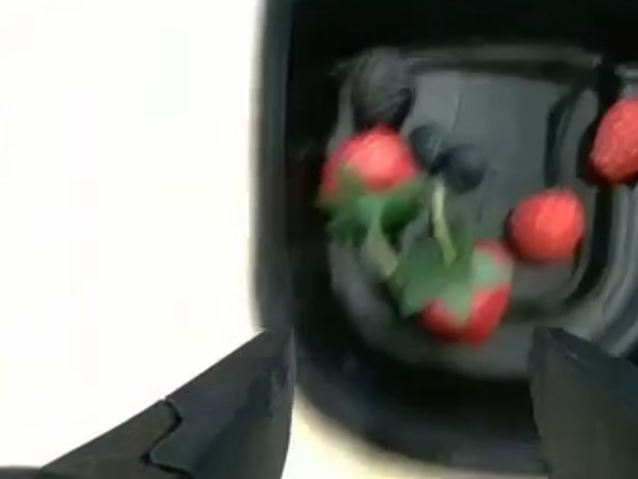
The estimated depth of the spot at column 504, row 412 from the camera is 16.2 cm.
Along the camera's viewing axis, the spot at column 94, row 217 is 22.2 cm out.
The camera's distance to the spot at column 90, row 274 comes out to 21.8 cm.
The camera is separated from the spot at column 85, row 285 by 21.7 cm.
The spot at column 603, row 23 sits 19.6 cm from the camera.
